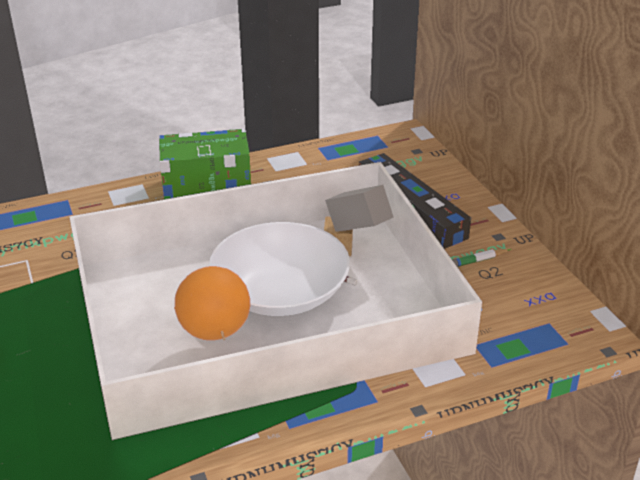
Query: What's the camera depth reading for the box @ (203, 162)? (Unit: millimetres)
Result: Approximately 1242mm
Query: Please compute the straight-line distance between the block @ (359, 208) and the box @ (203, 162). (Unit: millimetres)
Result: Approximately 254mm
Query: The block @ (359, 208) is how far from the camera? (Unit: millimetres)
Result: Approximately 1103mm
Query: does the pencil @ (478, 257) exceed 2000mm in distance from the camera
Yes or no?
Result: No
Query: What is the depth value of the bowl @ (284, 265)? (Unit: millimetres)
Result: Approximately 1151mm
Query: Is the spot at pixel (287, 266) set back farther from the camera than the spot at pixel (80, 41)? Yes or no?
Result: No
Query: I want to know how far the spot at pixel (334, 213) is from the camera. (Unit: millimetres)
Result: Approximately 1145mm
Query: Tell me the distance between the camera and the spot at pixel (253, 205). (Unit: millimetres)
Result: Approximately 1190mm
